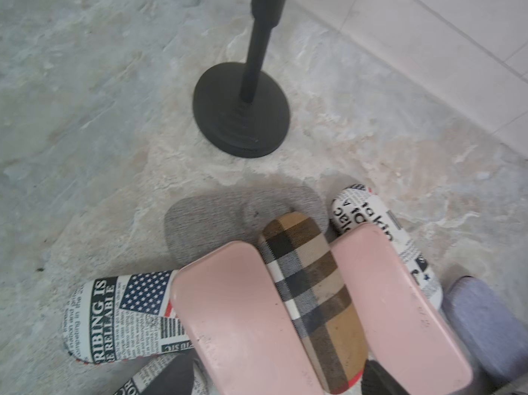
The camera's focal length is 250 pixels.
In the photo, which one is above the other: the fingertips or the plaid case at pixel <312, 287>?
The plaid case at pixel <312, 287>

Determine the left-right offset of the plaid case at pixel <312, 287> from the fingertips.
Right: 2.7 cm

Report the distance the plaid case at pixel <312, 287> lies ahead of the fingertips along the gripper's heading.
Approximately 9.9 cm

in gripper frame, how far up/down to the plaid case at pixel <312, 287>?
Down: 5.2 cm

